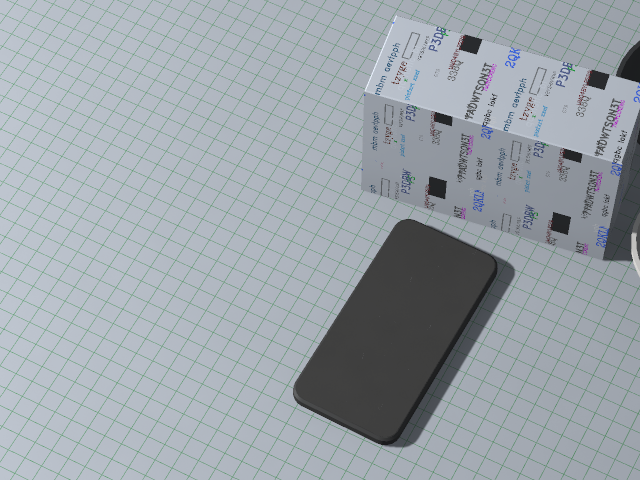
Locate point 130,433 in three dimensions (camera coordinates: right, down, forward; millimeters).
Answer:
(-113, 115, 1336)

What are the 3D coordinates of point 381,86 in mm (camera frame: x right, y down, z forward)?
(37, -92, 1338)

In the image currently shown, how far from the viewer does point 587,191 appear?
52.92 inches

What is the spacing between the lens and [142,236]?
4.623 ft

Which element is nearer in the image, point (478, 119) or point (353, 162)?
point (478, 119)

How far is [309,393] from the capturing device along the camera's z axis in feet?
4.400

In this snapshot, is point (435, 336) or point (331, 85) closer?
point (435, 336)

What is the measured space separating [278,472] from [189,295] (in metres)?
0.133

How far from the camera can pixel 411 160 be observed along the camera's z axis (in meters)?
1.381

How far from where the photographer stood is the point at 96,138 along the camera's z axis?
144.9cm

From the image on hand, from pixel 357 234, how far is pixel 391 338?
83 mm

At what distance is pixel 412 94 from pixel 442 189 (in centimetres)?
8.4

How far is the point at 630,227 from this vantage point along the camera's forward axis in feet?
4.639

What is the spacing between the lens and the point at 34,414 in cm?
134.2

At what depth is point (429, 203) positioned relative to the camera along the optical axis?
1.414m

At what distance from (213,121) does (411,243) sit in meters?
0.160

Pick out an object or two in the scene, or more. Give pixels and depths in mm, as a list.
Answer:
- box (499, 136): 1328 mm
